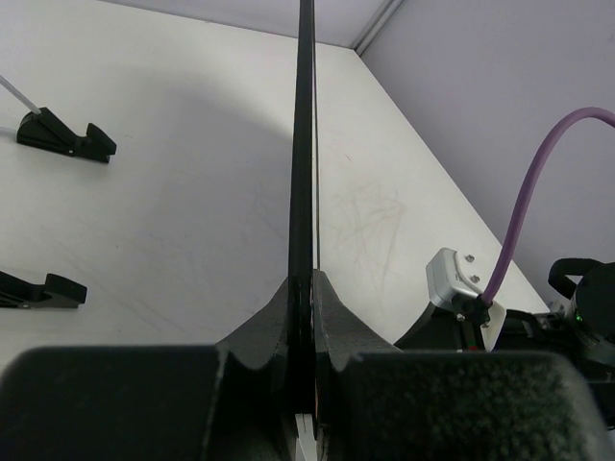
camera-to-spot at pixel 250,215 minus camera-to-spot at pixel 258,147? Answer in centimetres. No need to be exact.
Looks like -7 centimeters.
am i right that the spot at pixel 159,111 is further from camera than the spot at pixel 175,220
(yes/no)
yes
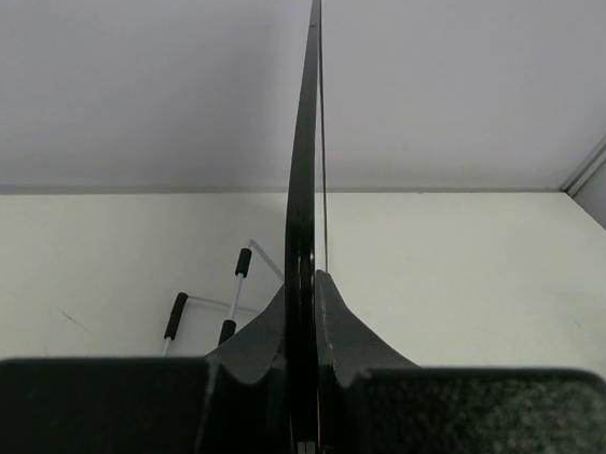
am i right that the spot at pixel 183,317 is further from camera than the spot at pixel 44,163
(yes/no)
no
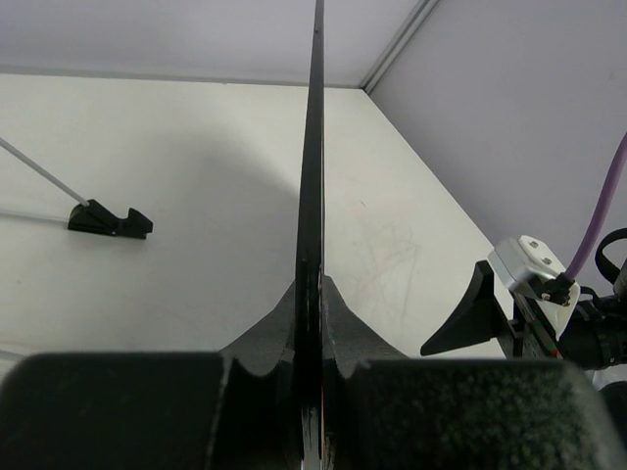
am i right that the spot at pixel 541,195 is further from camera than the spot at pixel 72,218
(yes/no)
yes
